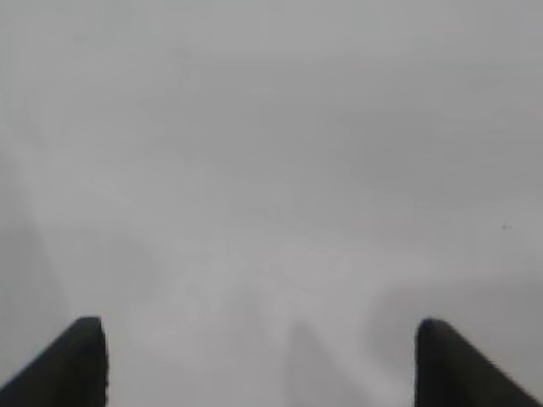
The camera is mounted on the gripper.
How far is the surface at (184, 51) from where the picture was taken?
32.2 centimetres
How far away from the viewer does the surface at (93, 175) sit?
31.7 centimetres
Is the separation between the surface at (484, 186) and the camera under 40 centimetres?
yes
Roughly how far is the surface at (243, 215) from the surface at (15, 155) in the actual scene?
11.6 centimetres
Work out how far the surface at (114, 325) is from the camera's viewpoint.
29.1 centimetres
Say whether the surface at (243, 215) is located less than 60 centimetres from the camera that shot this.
yes
